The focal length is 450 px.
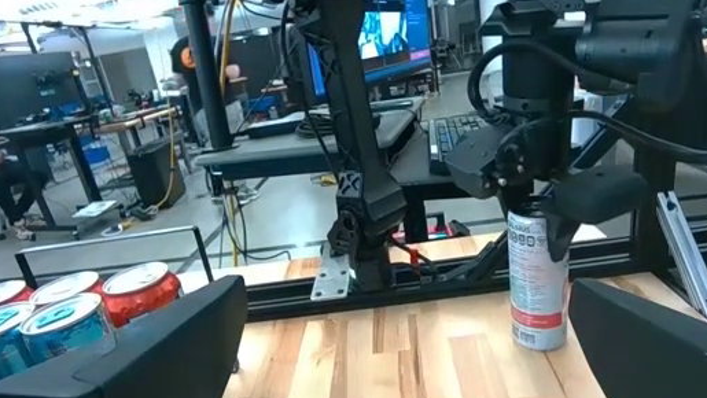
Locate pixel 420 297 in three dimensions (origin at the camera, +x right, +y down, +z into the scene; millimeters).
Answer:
(89, 131, 583)

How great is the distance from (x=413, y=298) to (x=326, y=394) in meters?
0.186

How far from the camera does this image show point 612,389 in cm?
8.7

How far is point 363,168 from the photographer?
53.5 centimetres

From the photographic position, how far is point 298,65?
77.6cm

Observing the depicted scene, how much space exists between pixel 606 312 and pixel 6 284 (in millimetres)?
510

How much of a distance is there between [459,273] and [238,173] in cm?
60.5

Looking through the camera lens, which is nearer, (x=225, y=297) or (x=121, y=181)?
(x=225, y=297)

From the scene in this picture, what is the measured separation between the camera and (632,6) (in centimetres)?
29.8

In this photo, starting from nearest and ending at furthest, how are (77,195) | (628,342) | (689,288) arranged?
1. (628,342)
2. (689,288)
3. (77,195)

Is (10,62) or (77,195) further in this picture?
(77,195)

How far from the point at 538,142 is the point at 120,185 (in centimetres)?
475.9

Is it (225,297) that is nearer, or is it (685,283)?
(225,297)

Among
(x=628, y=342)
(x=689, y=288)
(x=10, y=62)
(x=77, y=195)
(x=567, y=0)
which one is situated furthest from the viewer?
(x=77, y=195)

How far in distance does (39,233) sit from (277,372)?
422.4cm

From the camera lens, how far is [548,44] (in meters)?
0.336

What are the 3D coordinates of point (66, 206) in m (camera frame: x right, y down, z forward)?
(-2.633, 0.073, 4.142)

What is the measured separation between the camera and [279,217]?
3.483m

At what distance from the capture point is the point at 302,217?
133.99 inches

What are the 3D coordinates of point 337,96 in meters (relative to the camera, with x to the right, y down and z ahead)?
(-0.018, -0.116, 0.514)

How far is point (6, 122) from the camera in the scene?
3.587 metres

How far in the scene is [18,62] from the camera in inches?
140.78

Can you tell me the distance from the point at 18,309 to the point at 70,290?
40mm
